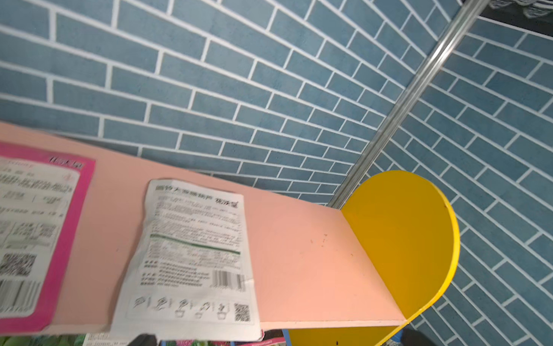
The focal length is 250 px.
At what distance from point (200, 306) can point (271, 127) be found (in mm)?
433

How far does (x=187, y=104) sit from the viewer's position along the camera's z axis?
1.528 feet

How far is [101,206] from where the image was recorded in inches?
9.45

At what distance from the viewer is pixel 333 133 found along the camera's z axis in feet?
2.31

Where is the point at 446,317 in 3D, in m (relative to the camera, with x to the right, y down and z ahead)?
(0.435, 0.346, 0.624)

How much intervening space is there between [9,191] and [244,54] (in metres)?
0.36

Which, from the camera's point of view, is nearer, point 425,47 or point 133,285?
point 133,285

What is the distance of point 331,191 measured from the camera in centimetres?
87.9

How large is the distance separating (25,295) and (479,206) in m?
0.78

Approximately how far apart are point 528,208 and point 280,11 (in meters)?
0.62

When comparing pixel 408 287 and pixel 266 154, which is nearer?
pixel 408 287

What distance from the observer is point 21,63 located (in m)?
0.34

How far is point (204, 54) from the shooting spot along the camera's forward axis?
1.415ft

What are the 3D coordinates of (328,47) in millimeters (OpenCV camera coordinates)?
(106, -235, 533)

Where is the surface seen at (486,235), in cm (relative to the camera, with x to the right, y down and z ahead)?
(48.9, 13.8, 57.9)

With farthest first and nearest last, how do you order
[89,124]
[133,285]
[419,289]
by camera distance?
[89,124]
[419,289]
[133,285]

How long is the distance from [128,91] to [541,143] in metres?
0.79

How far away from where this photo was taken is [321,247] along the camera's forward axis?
353mm

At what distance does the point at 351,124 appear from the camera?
0.71 meters

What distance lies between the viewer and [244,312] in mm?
224

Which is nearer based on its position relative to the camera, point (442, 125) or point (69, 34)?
point (69, 34)

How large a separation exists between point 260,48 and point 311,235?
1.048 feet

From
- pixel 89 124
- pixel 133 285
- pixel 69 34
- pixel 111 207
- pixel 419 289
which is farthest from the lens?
pixel 89 124
